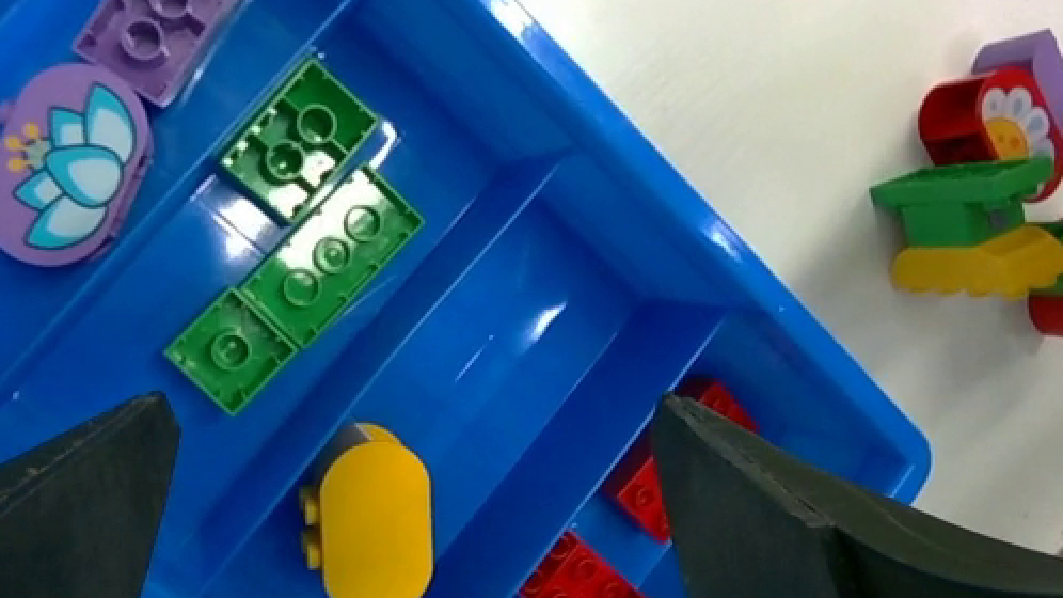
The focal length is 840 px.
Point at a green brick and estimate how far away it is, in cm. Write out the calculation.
Pixel: (304, 287)
Edges: (271, 317), (395, 193)
Size in pixels = √((395 - 271)² + (317 - 193)²) = 175 px
True size ≈ 6.3 cm
Distance from the camera = focal length · true size / size in pixels = 840 · 6.3 / 175 = 30.2 cm
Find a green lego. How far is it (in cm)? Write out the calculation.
Pixel: (229, 351)
Edges: (197, 319), (265, 384)
Size in pixels = √((265 - 197)² + (384 - 319)²) = 94 px
True size ≈ 3.2 cm
Distance from the camera = focal length · true size / size in pixels = 840 · 3.2 / 94 = 28.6 cm
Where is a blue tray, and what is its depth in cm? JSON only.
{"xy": [570, 278], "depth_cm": 33.8}
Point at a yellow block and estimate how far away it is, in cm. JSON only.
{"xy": [1021, 261], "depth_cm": 33.5}
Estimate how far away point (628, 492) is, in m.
0.331
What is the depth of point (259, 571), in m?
0.298
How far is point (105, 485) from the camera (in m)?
0.122
